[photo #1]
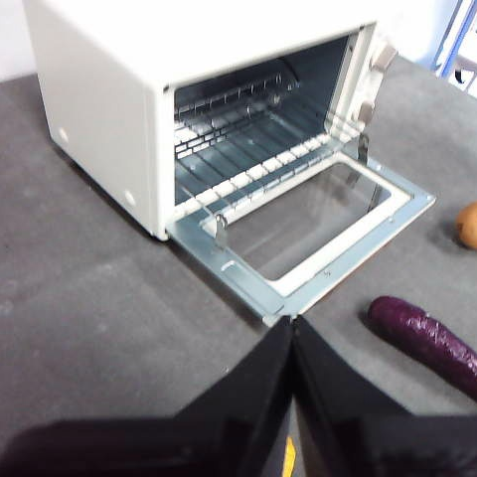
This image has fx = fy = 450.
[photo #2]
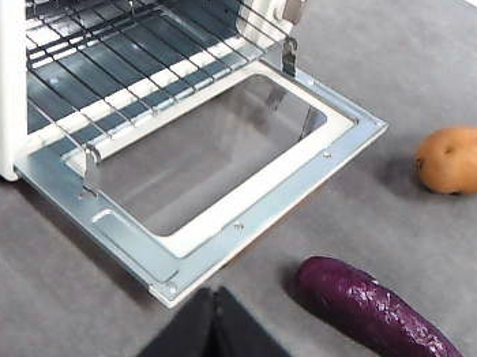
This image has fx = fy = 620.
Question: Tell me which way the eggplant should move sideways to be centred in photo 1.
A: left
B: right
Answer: A: left

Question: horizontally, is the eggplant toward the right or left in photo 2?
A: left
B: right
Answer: B: right

